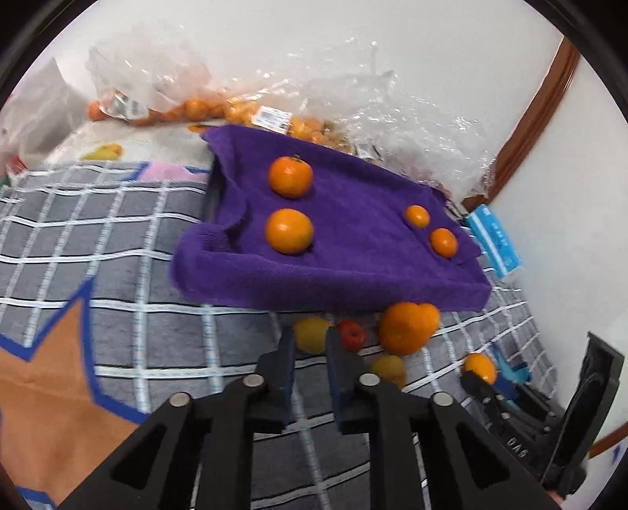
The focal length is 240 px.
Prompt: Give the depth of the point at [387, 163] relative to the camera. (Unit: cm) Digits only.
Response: 37.9

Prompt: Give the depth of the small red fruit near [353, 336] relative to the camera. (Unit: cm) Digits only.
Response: 14.8

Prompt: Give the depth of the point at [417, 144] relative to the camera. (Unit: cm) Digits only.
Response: 34.2

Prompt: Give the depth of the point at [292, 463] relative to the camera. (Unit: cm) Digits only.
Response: 9.6

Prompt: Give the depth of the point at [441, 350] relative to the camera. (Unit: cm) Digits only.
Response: 19.4

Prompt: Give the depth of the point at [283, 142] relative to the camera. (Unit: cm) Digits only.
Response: 25.6

